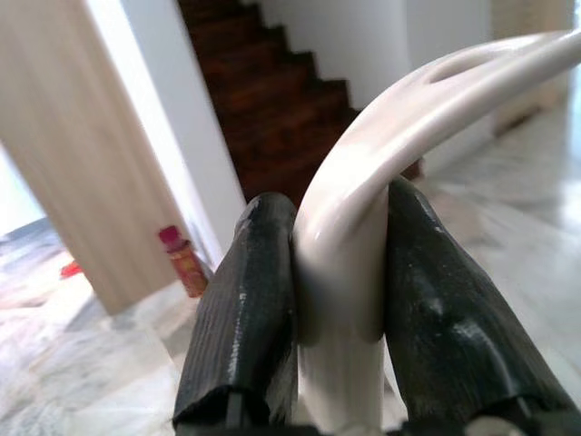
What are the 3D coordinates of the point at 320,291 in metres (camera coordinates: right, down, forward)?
(0.006, 0.015, 0.069)

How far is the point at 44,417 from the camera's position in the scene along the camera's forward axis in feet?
3.637

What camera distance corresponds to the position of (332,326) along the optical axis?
0.073m

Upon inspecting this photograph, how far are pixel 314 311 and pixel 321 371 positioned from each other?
0.063 feet

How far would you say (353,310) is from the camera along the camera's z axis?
0.232 feet

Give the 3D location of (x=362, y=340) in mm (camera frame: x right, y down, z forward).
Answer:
(15, 27, 76)

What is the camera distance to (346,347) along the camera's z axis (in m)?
0.077

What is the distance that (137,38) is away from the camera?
3.013ft

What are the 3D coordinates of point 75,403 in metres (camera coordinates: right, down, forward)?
(-0.657, 0.589, 1.119)

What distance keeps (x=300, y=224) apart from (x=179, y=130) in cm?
102.2

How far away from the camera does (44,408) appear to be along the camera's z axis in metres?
1.143

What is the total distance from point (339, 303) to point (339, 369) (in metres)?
0.021

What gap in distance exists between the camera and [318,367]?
8.2 centimetres

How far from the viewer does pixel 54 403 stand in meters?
1.149

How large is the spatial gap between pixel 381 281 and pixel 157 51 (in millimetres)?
1037

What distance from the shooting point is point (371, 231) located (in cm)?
6.5

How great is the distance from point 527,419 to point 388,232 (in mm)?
58
